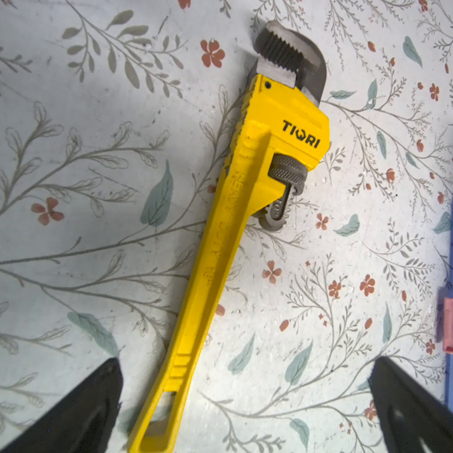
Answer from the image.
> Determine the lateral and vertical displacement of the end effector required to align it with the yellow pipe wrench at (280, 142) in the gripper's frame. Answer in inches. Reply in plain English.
To line the gripper up with the yellow pipe wrench at (280, 142) in its own frame, it should move 0.9 inches right and 2.4 inches up.
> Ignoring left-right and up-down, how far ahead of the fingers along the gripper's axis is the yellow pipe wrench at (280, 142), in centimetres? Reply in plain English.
In the pointing direction, the distance still to close between the jaws and the yellow pipe wrench at (280, 142) is 9.9 centimetres.
